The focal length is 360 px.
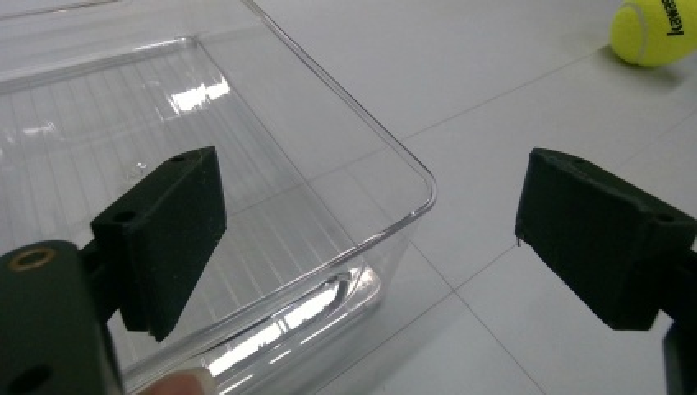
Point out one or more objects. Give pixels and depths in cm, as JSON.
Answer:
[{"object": "ball", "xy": [655, 30], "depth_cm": 27.7}]

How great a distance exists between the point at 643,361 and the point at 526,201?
4.79 inches

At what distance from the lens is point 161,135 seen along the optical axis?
0.689ft

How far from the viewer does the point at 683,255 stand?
64 mm

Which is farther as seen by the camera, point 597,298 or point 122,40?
point 122,40

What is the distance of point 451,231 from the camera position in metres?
0.18

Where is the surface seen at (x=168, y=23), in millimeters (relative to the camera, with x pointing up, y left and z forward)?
(143, 148, 291)

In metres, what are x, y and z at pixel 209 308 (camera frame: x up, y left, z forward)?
(-0.045, 0.057, 0.146)

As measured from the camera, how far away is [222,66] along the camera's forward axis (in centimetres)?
25.8

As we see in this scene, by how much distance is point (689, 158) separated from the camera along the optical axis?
24.4cm

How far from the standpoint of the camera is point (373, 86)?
0.849ft

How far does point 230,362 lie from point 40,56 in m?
0.26

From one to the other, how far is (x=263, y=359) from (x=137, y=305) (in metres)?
0.08

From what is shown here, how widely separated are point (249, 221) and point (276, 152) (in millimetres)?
51

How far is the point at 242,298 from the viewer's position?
0.488 ft

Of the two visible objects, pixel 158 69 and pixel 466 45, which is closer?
pixel 158 69

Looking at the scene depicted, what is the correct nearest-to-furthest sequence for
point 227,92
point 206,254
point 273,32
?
point 206,254 → point 273,32 → point 227,92

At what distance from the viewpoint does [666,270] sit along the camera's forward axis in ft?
0.22
